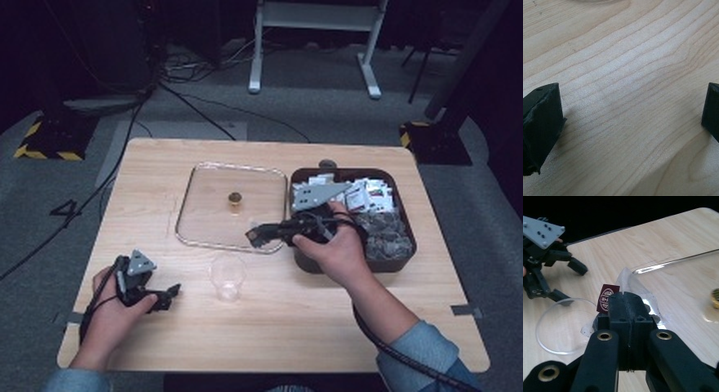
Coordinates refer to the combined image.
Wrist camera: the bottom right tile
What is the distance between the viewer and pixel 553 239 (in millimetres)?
260

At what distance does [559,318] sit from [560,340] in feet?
0.14

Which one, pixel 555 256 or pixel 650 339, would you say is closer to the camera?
pixel 650 339

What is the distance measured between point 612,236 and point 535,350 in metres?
0.33

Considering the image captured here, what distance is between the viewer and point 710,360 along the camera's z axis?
24.5cm

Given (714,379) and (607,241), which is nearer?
(714,379)

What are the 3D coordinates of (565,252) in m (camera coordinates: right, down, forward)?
(-0.106, -0.080, 0.329)

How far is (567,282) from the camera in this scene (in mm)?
356

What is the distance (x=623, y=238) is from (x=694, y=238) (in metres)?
0.17

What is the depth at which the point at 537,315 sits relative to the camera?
0.998 ft

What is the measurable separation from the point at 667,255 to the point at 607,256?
0.13 m

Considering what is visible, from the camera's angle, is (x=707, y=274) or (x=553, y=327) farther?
(x=707, y=274)

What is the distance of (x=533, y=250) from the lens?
269 millimetres

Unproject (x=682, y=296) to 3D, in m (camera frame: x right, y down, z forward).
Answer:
(0.107, 0.005, 0.318)

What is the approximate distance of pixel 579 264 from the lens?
1.154 feet

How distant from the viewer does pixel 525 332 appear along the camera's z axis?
0.28 m

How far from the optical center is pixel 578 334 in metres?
0.28
